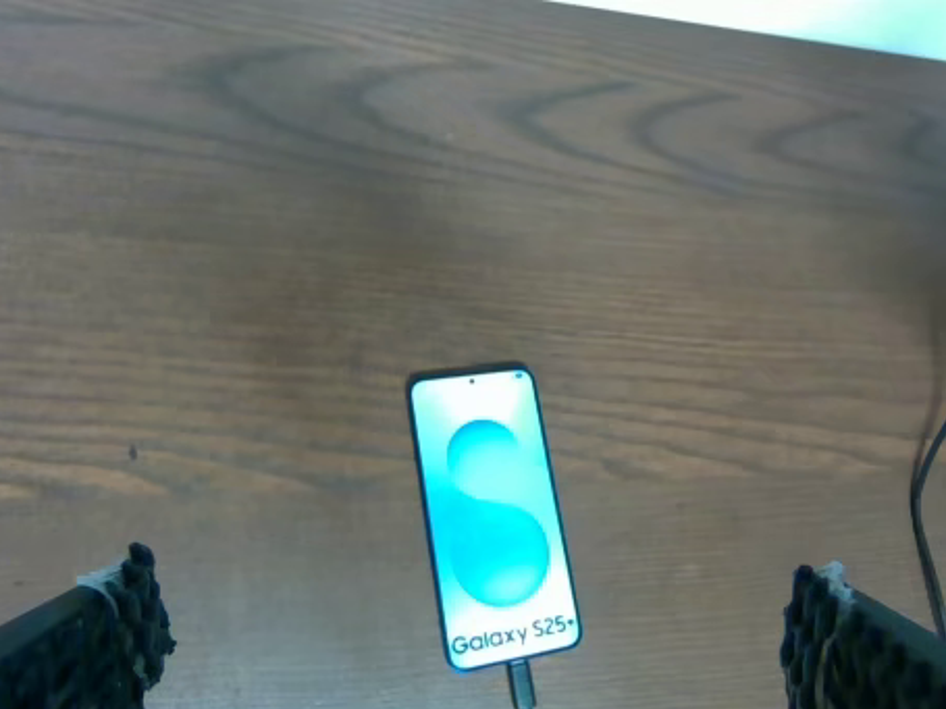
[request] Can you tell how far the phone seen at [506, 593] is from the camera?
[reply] Looks like 36.0 cm.
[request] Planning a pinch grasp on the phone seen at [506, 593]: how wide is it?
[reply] 7.3 cm wide.
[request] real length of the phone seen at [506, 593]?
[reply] Estimated 15.8 cm.
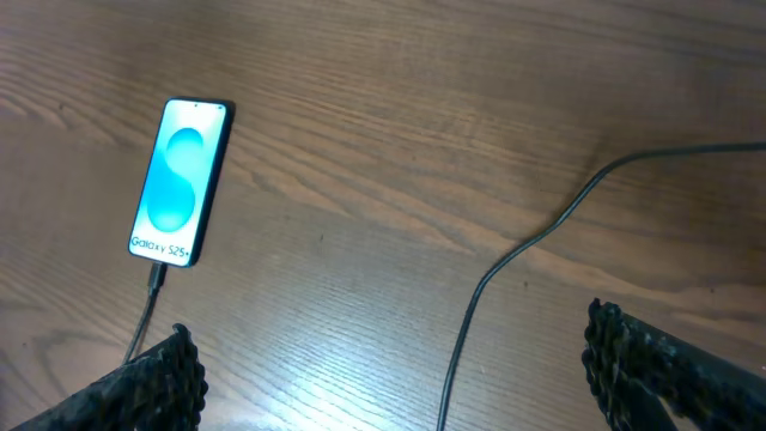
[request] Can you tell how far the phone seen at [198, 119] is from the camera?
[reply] Looks like 36.7 cm.
